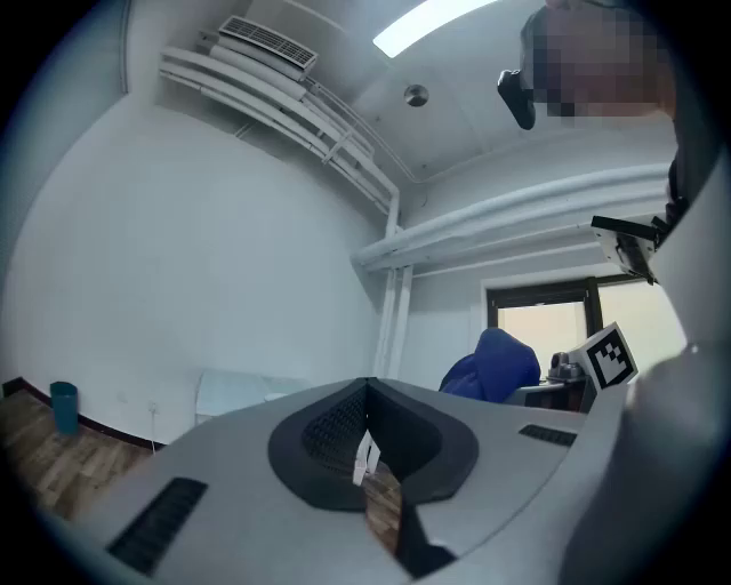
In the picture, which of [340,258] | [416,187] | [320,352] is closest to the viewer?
[320,352]

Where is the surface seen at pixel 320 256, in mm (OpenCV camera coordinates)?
(-427, -354, 1578)

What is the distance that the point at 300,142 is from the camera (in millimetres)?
1210

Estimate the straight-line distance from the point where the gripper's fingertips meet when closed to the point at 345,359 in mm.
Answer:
1671

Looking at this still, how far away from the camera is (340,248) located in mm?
1746

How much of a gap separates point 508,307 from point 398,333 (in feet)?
3.344

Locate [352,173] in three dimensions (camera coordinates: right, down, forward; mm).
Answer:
(-132, -1205, 1510)

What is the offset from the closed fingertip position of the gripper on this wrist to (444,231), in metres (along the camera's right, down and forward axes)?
(0.550, -0.495, 1.004)

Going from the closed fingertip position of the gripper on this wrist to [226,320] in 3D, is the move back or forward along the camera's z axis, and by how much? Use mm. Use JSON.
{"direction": "forward", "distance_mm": 902}

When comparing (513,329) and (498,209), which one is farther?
(513,329)

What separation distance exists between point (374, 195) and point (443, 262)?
1.024 metres

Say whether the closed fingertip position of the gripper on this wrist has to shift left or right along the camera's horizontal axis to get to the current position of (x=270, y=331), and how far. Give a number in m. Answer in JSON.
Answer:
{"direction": "left", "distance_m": 0.744}

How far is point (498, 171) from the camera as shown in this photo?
125.2 cm

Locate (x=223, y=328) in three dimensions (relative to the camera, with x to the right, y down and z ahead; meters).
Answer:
(-0.989, 0.241, 0.989)

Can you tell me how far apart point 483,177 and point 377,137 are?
1.163 m

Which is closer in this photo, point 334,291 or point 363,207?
point 334,291

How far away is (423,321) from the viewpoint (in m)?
1.533

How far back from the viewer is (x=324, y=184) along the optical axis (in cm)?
166.5

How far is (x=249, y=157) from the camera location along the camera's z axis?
1129 millimetres

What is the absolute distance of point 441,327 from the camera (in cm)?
140.0

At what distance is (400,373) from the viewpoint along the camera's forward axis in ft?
4.945

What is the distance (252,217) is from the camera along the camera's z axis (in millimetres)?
1178

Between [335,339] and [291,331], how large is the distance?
433 mm

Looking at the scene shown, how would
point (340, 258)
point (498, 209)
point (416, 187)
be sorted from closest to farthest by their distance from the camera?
point (498, 209) → point (340, 258) → point (416, 187)

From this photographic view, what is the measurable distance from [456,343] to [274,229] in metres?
1.767

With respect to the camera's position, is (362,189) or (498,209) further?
(362,189)

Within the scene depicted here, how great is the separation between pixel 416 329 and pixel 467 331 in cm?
46.4
